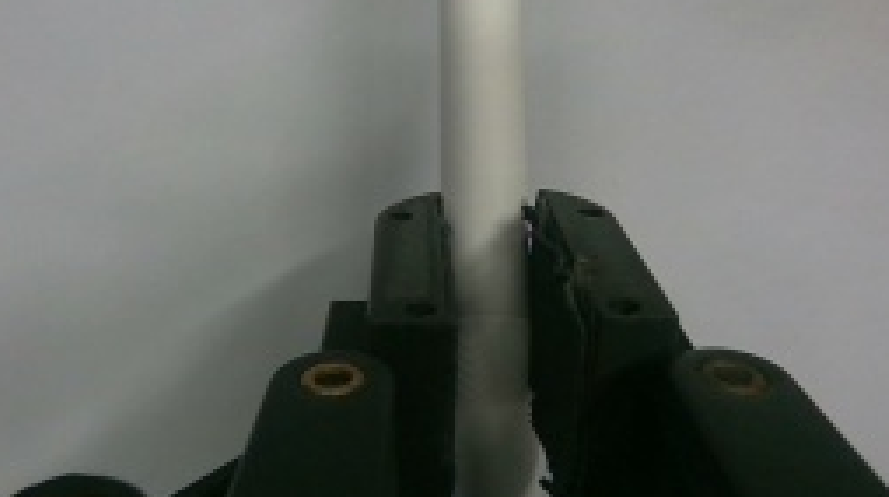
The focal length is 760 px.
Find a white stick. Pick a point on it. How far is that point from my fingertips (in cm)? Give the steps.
Where the fingertips would meet: at (481, 285), depth ~ 11.4 cm
White stick: at (481, 43), depth ~ 9.5 cm
Ahead = object depth - fingertip depth = 9.5 - 11.4 = -1.9 cm
Right of the fingertips ~ -0.1 cm
Down from the fingertips ~ -3.1 cm
Total distance = sqrt(ahead**2 + right**2 + down**2) = sqrt((-1.9)**2 + (-0.1)**2 + (-3.1)**2) = 3.6 cm
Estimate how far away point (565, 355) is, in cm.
7.9
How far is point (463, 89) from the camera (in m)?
0.094
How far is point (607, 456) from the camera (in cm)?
7.6
